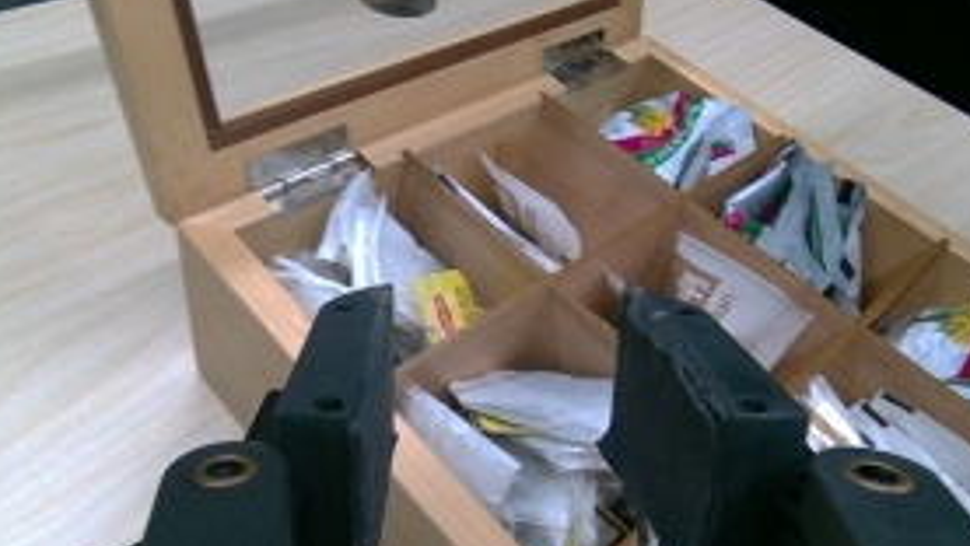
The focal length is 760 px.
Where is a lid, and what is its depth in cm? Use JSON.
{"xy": [348, 33], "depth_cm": 24.9}
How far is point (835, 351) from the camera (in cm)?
23.5
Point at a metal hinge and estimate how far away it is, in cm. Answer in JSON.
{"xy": [302, 173], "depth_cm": 24.6}
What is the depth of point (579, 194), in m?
0.295
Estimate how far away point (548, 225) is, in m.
0.268
